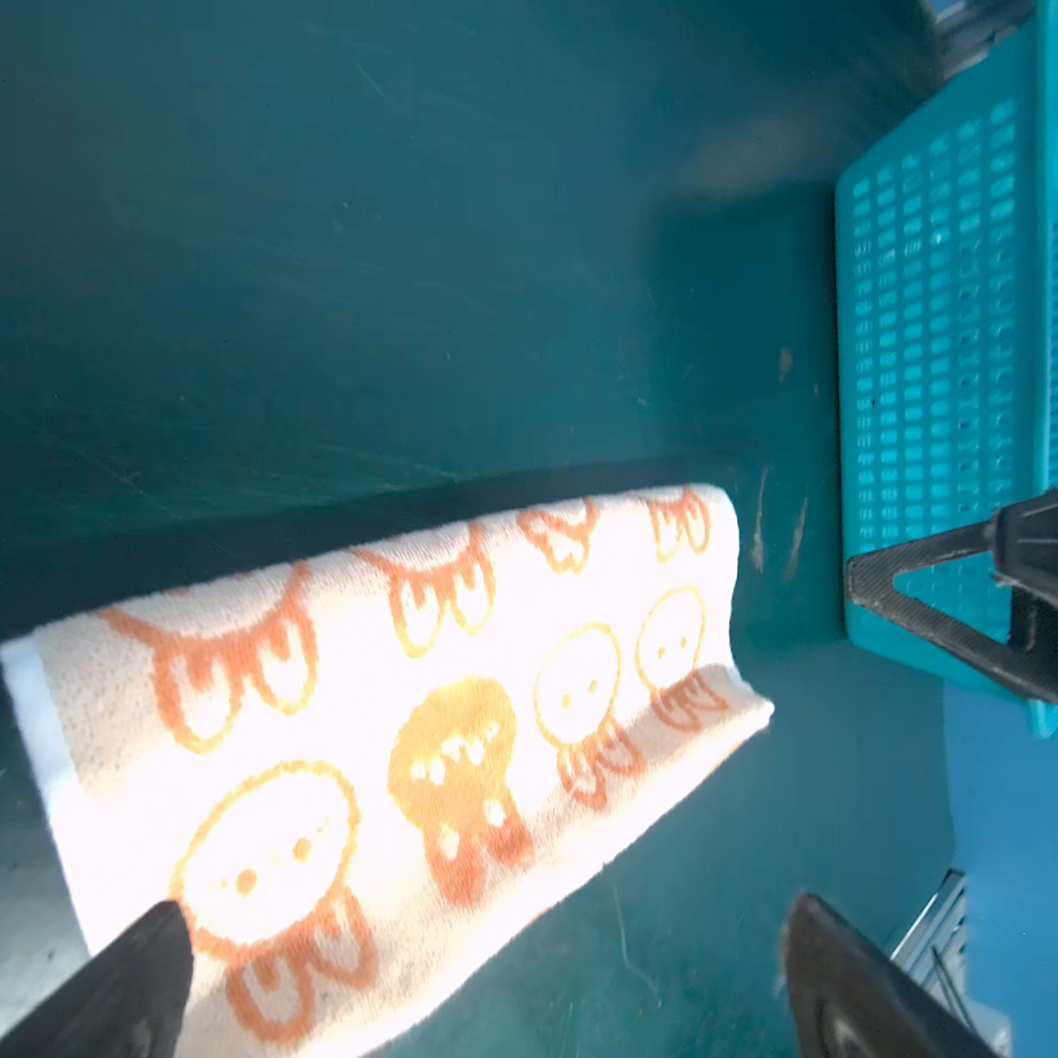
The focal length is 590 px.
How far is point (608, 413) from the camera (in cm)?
24.2
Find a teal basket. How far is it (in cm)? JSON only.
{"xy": [981, 204], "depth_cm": 29.0}
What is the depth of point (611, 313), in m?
0.24
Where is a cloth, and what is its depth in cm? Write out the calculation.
Position in the image: (358, 747)
Endpoints: (358, 547), (460, 984)
Apparent span = √((460 − 358)² + (984 − 547)²) = 449 px
Real span ≈ 12.6 cm
Depth = focal length × real span / apparent span = 590 × 12.6 / 449 = 16.6 cm
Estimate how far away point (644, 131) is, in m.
0.25
